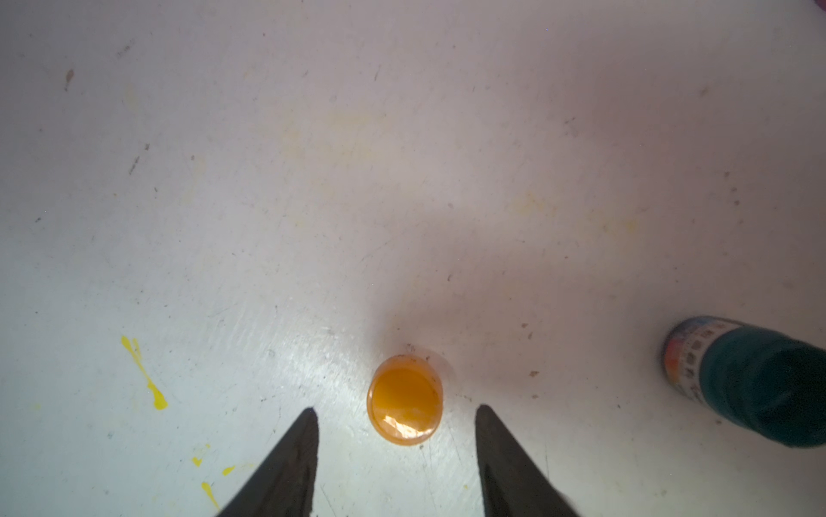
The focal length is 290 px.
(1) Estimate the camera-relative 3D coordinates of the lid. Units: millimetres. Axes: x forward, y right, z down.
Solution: (120, 3, 56)
